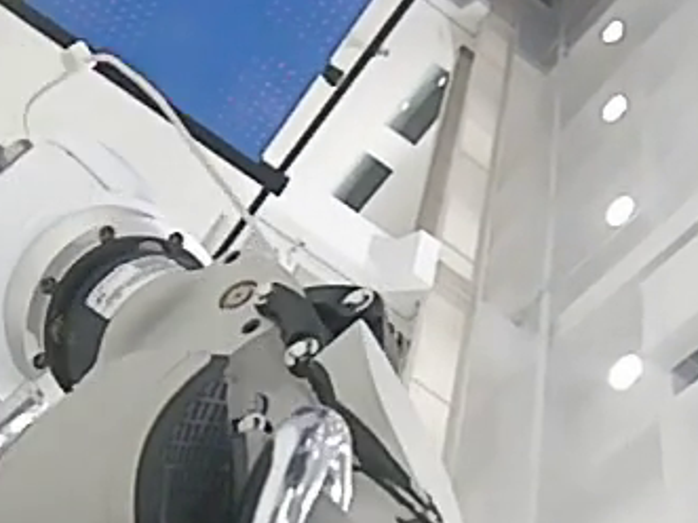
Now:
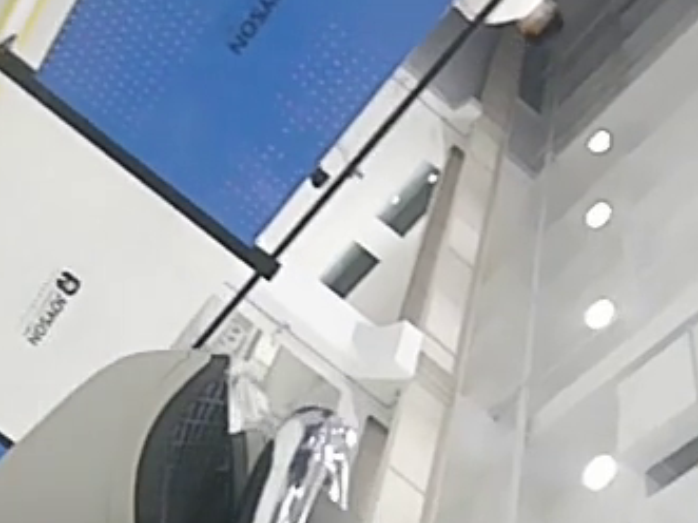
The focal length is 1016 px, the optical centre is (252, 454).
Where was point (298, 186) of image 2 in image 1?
[301, 97]
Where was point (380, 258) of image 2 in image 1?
[393, 167]
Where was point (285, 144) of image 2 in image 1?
[286, 53]
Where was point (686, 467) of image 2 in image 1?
out of view
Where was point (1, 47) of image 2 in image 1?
out of view
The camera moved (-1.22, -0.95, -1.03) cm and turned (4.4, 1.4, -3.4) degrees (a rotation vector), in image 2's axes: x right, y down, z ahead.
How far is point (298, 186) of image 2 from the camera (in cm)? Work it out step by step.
Match in image 1: (301, 97)
Lens distortion: small
Without the rotation = (301, 97) rotated by (-4.4, -1.4, 3.4) degrees = (294, 186)
Disparity in x = 294 - 298 = -4 px, too small to triangulate
Depth by eye ≈ 357.7 cm
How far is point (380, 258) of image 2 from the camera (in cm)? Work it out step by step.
Match in image 1: (393, 167)
Lens distortion: small
Without the rotation = (393, 167) rotated by (-4.4, -1.4, 3.4) degrees = (380, 258)
Disparity in x = 380 - 380 = 0 px, too small to triangulate
Depth by eye ≈ 746.7 cm
